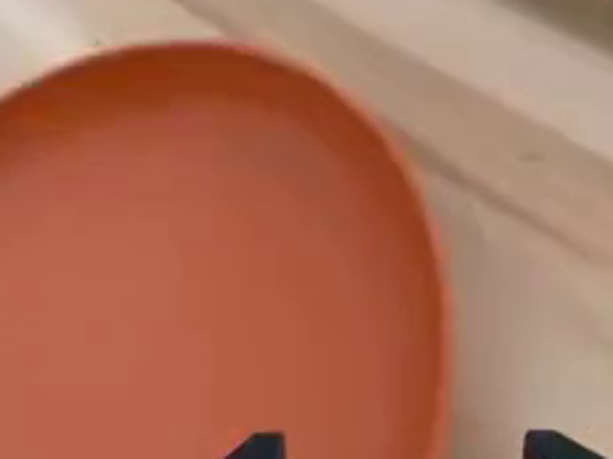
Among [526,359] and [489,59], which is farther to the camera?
[489,59]

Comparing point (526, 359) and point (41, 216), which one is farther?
point (41, 216)

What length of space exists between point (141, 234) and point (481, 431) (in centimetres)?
10.6

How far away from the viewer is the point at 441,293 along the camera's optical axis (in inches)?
7.03

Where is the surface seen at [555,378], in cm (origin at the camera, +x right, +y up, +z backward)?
(5.4, -3.2, -18.3)

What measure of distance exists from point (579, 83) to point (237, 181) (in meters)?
0.090

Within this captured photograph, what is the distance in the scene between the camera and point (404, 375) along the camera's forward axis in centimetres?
18.5

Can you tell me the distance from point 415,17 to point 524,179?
0.219 ft

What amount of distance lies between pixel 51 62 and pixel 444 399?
0.206m

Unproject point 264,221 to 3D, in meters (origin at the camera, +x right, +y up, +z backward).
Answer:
(-0.011, 0.002, -0.221)

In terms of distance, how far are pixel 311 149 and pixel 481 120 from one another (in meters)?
0.045

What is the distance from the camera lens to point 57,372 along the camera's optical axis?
8.93 inches

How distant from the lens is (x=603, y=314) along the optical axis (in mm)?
186

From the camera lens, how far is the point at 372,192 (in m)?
0.204

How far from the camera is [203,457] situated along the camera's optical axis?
0.200m

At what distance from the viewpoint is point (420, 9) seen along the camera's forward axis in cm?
25.3

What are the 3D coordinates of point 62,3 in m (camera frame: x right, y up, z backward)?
(-0.089, 0.082, -0.328)

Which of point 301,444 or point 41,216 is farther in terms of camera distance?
point 41,216

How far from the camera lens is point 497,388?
7.39 inches

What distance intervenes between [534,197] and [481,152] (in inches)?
0.79

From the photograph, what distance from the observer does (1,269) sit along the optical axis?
0.814 ft
